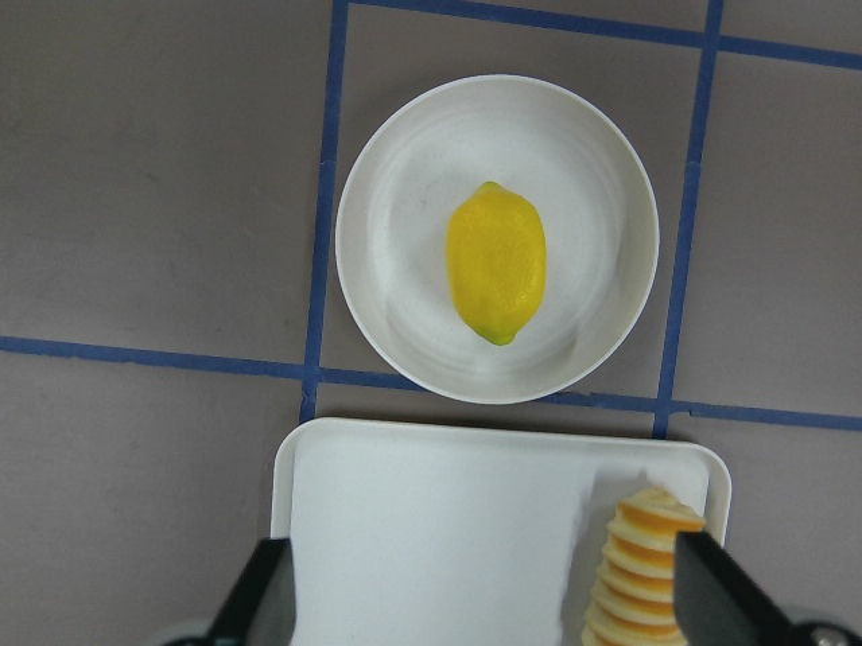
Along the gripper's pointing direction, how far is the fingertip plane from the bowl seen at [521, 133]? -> 24.9 cm
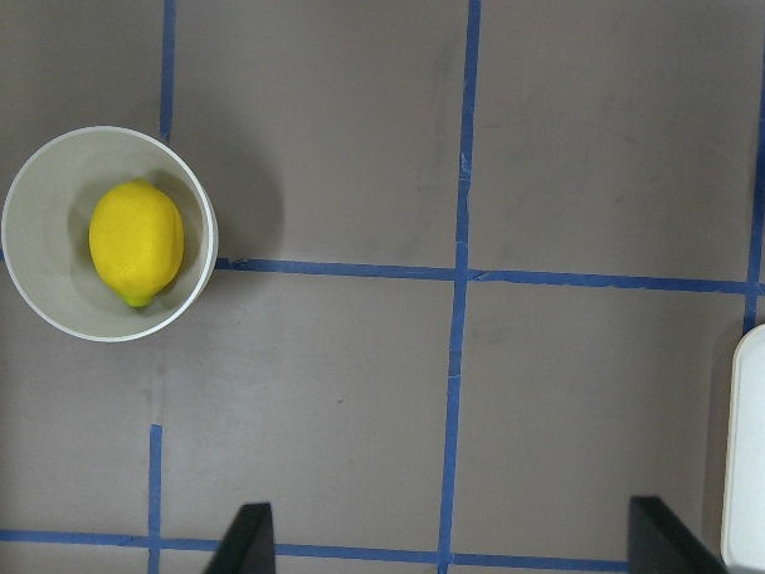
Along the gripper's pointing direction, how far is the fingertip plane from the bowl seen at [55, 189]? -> 28.9 cm
